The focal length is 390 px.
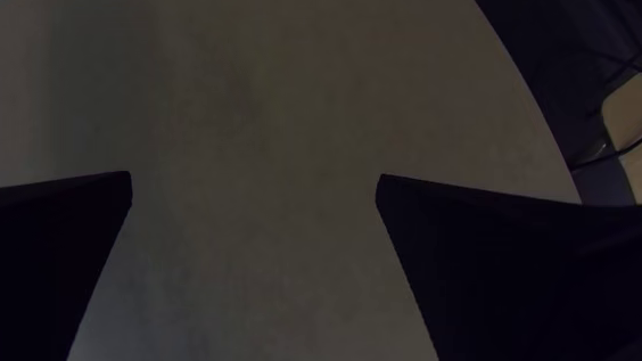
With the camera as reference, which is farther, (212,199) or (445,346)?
(212,199)

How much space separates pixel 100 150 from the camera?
27.3cm

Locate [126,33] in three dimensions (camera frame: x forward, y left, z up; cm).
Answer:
(29.6, 17.1, 12.5)

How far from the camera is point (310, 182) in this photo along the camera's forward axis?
280 millimetres

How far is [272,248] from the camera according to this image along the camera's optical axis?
0.268 m

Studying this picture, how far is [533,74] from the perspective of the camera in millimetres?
1324

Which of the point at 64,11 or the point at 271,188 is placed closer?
the point at 271,188

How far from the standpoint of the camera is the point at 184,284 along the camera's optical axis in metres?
0.258

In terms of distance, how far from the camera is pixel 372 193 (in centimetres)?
28.2

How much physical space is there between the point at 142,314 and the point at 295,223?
12.8 centimetres

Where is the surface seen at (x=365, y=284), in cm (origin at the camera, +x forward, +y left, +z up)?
(26.8, -3.3, -7.3)

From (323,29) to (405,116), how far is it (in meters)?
0.100

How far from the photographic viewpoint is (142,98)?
0.285m

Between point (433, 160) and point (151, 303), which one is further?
point (433, 160)

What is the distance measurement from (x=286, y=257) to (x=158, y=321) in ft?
0.334

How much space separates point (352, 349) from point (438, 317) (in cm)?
19.1

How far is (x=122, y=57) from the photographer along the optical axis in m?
0.291

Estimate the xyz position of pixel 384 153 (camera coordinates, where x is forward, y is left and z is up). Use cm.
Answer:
(28.8, -4.7, 1.9)

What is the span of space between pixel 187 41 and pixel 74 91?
0.363ft

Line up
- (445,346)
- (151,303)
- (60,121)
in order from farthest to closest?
1. (60,121)
2. (151,303)
3. (445,346)

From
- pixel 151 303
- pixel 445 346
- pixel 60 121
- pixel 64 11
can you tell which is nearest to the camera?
pixel 445 346

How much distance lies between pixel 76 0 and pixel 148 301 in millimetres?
294

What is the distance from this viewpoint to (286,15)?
30.9 centimetres
